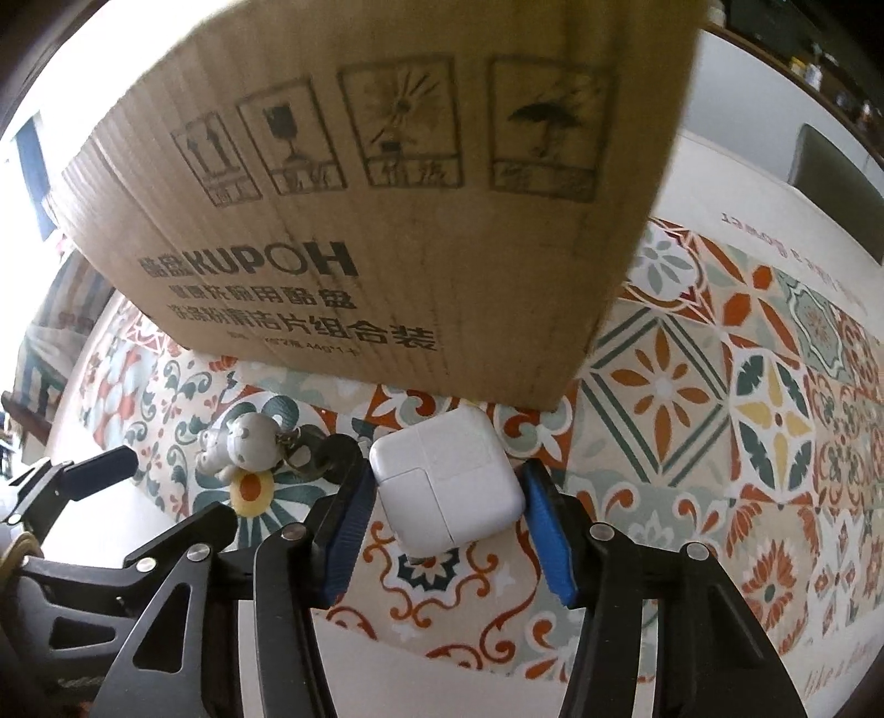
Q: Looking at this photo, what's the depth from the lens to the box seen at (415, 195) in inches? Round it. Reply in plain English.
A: From the viewpoint of this photo, the box seen at (415, 195) is 2 inches away.
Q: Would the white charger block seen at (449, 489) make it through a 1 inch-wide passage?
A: Nope
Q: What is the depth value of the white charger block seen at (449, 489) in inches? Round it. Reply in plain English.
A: The picture puts the white charger block seen at (449, 489) at a depth of 4 inches.
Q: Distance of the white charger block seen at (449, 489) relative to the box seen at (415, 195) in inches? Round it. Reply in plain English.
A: The straight-line distance between the box seen at (415, 195) and the white charger block seen at (449, 489) is 3 inches.
